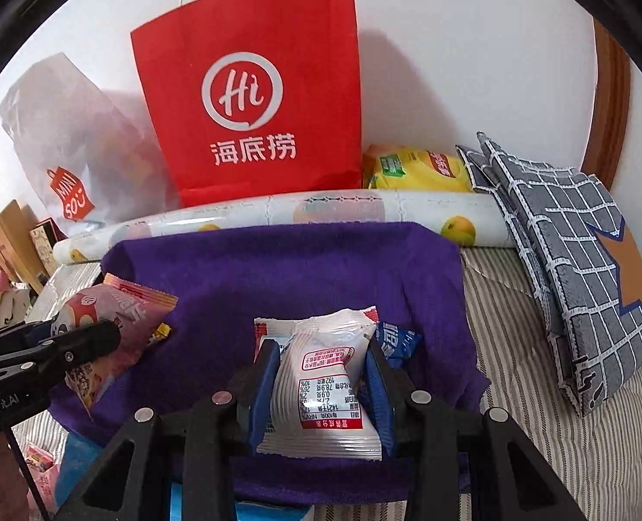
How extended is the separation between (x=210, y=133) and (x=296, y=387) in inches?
10.13

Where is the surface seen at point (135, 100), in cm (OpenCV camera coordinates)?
(-29.9, -26.8, 29.6)

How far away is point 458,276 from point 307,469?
0.182 m

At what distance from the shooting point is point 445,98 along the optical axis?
0.298 metres

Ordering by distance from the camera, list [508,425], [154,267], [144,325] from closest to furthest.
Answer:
[508,425] → [144,325] → [154,267]

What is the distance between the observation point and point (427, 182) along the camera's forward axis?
27.8 centimetres

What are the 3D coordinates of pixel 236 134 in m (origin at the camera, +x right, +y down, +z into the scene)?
(-0.086, -0.130, 0.242)

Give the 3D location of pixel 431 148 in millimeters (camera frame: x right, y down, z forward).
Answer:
(164, -170, 351)

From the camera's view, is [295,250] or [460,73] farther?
[460,73]

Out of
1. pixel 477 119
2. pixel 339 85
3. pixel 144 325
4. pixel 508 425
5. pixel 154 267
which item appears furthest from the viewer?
pixel 477 119

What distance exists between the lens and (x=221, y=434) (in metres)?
0.059

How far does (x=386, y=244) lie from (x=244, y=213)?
0.134 metres

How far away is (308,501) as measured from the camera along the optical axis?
0.273 ft

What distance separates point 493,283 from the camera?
0.219 metres

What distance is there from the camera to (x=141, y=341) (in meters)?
0.137

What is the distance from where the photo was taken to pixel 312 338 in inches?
4.54

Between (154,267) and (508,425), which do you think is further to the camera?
(154,267)

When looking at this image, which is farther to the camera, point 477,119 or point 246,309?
point 477,119

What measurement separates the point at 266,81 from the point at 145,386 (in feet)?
0.917

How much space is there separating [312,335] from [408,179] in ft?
0.748

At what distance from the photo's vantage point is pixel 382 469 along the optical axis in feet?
0.367

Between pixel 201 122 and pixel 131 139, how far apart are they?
0.420 ft

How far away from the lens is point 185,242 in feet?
0.803
